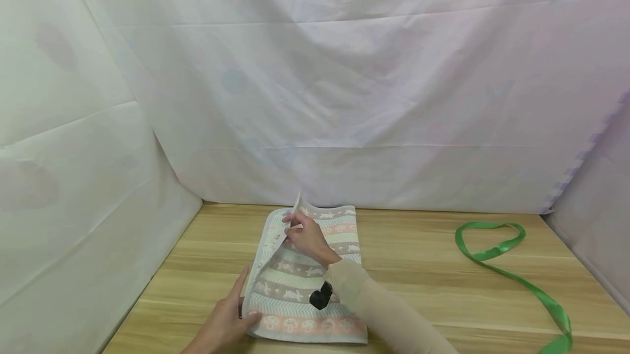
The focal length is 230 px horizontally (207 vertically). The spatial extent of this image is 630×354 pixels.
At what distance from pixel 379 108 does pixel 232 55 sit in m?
0.341

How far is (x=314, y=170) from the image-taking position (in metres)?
0.639

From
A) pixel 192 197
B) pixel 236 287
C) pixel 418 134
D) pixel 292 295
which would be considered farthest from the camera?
pixel 192 197

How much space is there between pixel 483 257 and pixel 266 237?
0.537 meters

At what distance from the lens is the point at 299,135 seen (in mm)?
582

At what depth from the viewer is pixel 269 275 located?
1.594 ft

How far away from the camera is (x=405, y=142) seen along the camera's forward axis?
564 mm

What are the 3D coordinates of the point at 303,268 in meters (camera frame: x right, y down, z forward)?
(-0.025, 0.241, 0.538)

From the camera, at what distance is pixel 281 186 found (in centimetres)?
67.3

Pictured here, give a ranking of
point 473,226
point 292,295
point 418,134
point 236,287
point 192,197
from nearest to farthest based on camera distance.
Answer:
point 236,287 → point 292,295 → point 418,134 → point 473,226 → point 192,197

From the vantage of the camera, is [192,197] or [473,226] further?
[192,197]

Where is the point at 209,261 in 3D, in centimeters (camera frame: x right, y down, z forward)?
(-26.3, 24.0, 57.9)

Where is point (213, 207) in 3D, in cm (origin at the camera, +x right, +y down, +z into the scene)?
(-31.7, 11.1, 72.3)

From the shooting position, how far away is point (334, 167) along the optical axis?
2.049 feet

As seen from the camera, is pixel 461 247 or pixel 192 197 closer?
pixel 461 247

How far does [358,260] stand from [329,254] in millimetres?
137

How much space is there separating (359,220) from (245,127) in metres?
0.424

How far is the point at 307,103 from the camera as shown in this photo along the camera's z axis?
0.539 metres

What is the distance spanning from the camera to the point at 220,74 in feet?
1.617

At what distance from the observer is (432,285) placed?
49.7cm

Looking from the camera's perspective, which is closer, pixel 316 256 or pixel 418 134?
pixel 316 256

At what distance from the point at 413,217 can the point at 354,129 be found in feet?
1.109

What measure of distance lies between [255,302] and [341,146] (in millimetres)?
428
